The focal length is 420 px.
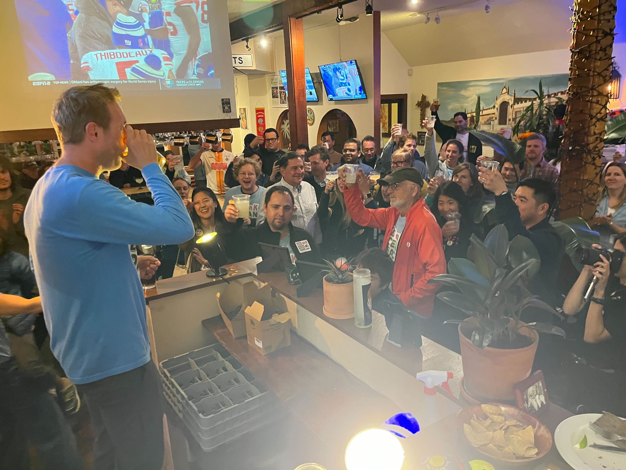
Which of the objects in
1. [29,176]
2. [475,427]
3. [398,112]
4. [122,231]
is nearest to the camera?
[475,427]

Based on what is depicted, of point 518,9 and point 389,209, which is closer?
point 389,209

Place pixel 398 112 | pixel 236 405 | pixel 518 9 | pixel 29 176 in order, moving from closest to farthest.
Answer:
pixel 236 405, pixel 29 176, pixel 518 9, pixel 398 112

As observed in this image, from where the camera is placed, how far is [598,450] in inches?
35.0

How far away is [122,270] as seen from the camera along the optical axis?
127cm

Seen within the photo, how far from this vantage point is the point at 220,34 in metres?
4.31

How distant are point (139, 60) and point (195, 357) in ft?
9.88

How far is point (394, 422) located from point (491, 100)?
6893 millimetres

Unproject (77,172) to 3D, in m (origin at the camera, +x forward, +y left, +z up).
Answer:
(1.19, 0.67, 0.18)

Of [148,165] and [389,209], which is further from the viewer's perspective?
[389,209]

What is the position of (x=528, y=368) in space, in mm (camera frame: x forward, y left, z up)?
(1034, -537, -331)

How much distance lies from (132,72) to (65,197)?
3257mm

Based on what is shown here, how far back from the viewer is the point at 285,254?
2061 millimetres

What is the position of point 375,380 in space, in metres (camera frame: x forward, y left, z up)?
(1.54, -0.23, -0.54)

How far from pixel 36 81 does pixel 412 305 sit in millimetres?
3732

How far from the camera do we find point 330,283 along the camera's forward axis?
1.55 m

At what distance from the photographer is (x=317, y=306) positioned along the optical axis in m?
1.68

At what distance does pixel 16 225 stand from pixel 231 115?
2.74m

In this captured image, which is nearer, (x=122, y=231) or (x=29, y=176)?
(x=122, y=231)

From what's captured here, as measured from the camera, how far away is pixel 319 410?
1.54 m

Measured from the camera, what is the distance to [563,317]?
1.93 m

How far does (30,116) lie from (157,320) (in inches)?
105

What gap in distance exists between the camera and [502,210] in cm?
206
